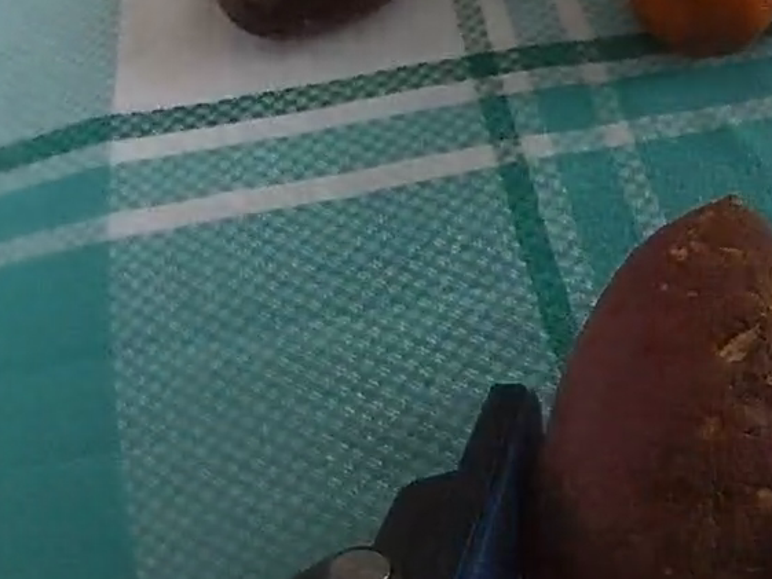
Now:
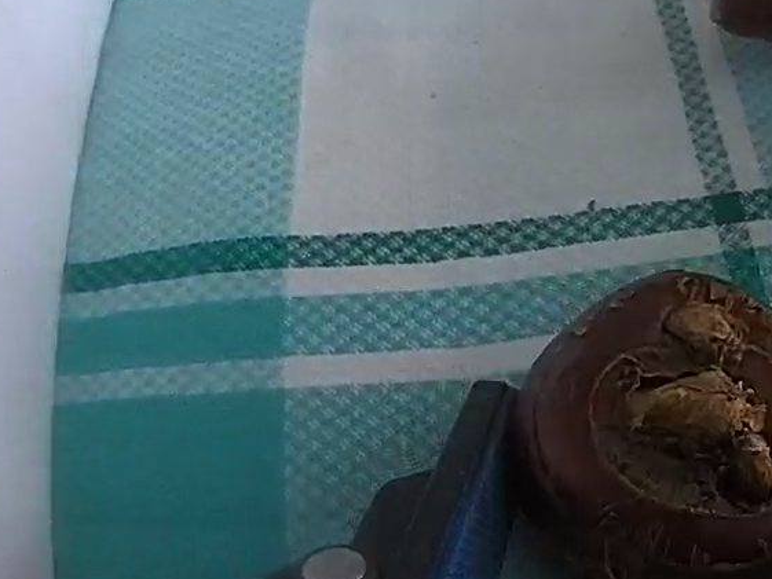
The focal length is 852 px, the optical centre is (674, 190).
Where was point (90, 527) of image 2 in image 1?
out of view
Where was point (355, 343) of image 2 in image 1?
[169, 197]
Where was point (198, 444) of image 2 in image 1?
[41, 298]
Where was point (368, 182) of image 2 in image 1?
[179, 68]
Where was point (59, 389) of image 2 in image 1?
out of view
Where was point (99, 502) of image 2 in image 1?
out of view
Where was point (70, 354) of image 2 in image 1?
out of view
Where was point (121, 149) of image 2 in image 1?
out of view
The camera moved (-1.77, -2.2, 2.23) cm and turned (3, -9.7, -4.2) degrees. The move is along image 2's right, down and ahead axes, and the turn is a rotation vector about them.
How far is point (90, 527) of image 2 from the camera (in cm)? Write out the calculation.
Match in image 1: out of view, so can't triangulate
Estimated depth ≈ 10.5 cm
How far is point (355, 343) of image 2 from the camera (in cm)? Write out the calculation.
Match in image 1: (169, 197)
Lens distortion: too large to triangulate
Estimated depth ≈ 13.1 cm
